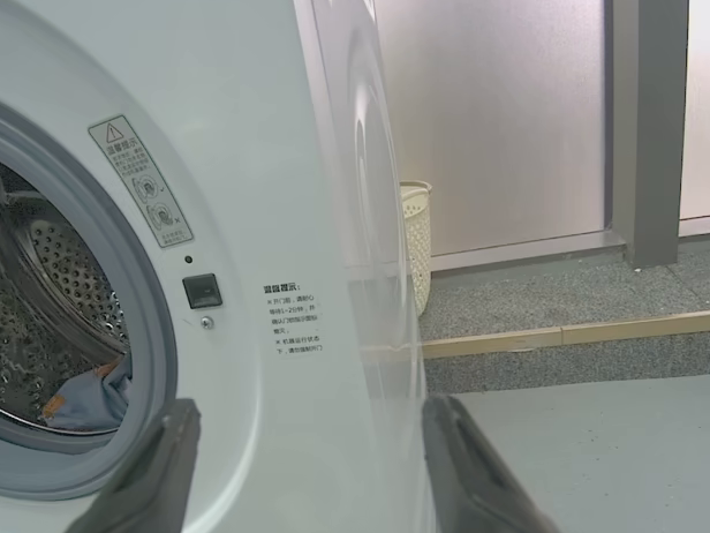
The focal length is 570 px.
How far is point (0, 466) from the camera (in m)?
0.507
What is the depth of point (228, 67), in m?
0.291
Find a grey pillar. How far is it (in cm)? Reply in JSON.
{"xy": [633, 182], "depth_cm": 106.7}
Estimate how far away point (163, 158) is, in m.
0.333
